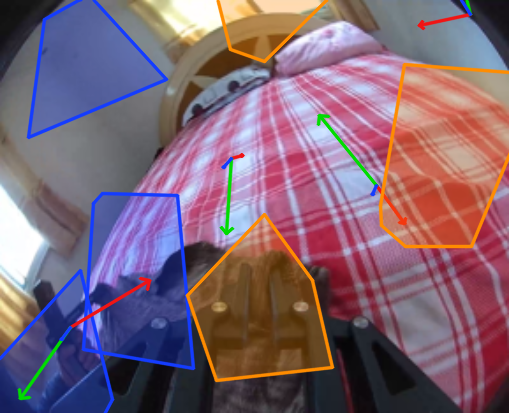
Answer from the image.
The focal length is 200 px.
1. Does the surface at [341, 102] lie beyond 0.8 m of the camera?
No
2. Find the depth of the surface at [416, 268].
0.116 m
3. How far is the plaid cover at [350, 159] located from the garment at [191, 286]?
0.266 m
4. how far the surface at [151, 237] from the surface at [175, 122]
1.462 m
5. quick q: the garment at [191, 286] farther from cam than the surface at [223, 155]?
No
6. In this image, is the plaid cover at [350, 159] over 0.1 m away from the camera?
Yes
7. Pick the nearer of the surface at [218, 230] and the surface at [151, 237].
The surface at [218, 230]
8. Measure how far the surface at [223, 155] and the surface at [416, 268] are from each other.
0.467 m
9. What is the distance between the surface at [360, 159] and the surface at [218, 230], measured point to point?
0.222 m
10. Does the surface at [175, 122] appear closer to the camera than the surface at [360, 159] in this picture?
No
